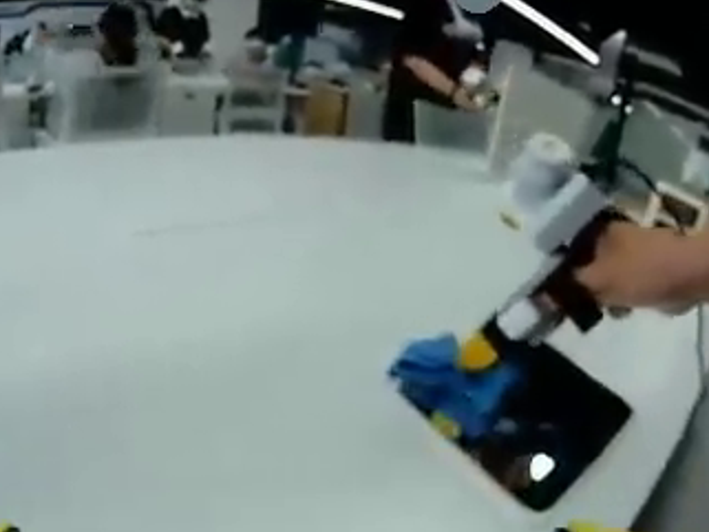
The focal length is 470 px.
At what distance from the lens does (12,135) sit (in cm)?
174.2

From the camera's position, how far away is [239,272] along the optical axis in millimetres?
517

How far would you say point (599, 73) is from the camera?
80.32 inches

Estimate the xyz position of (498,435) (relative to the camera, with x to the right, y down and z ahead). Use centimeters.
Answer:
(12.0, 13.2, 35.0)

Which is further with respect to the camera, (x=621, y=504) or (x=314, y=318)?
(x=314, y=318)

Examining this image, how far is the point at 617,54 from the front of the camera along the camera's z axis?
6.020ft

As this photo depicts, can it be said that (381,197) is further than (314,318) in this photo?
Yes

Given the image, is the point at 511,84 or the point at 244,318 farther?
the point at 511,84

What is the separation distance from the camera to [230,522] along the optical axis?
0.24m

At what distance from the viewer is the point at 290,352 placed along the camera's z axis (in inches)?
15.76

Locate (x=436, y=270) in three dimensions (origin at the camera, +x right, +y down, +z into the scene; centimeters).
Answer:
(11.3, 0.5, 64.1)

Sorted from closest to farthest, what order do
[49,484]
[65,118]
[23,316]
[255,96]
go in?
1. [49,484]
2. [23,316]
3. [65,118]
4. [255,96]

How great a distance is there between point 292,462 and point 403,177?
944mm

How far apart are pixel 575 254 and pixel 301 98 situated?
14.508ft

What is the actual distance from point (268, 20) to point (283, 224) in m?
4.51

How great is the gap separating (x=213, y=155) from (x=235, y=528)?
2.979ft

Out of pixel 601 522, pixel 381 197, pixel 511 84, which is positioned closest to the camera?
pixel 601 522

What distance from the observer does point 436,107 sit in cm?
181.6

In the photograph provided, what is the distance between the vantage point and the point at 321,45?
4.79 metres

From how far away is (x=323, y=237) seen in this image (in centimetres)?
66.7

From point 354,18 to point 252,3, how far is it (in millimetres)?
1139

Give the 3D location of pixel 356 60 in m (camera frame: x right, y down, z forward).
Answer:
(0.102, -2.370, 5.063)

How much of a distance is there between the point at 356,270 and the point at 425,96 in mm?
1459
